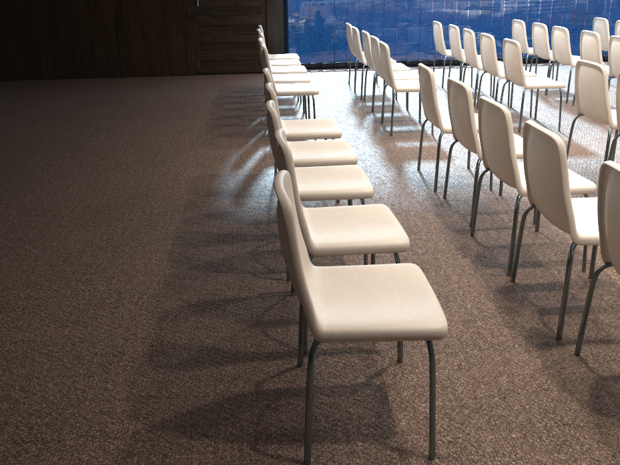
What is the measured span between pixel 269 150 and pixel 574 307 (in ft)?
10.3

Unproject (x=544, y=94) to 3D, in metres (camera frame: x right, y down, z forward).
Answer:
(3.06, -1.80, 7.51)

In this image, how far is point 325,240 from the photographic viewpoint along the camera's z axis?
97.7 inches

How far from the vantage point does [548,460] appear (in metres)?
2.05

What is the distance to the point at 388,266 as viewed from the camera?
2.26m

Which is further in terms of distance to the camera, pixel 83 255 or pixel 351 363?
pixel 83 255

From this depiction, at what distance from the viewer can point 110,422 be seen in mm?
2215

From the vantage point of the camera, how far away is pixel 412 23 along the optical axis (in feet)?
31.0

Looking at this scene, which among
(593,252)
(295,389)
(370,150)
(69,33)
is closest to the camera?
(295,389)

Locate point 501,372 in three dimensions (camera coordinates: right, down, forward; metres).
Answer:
(0.76, 0.55, 2.46)

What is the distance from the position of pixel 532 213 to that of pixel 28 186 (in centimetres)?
372

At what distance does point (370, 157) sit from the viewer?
16.7ft

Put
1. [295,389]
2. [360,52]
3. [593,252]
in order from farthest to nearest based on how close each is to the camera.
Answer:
[360,52] > [593,252] > [295,389]

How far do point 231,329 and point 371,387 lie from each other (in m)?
0.71

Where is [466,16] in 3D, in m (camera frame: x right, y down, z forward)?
(2.65, -3.62, 9.49)

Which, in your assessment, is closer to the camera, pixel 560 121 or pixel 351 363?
pixel 351 363

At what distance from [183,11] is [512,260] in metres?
7.43

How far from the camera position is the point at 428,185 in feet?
14.6

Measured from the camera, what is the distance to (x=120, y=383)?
241 centimetres

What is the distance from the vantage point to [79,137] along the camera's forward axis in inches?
229

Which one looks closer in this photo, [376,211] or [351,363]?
[351,363]

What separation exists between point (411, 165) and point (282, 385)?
9.49ft

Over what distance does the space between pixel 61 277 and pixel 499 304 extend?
227 centimetres
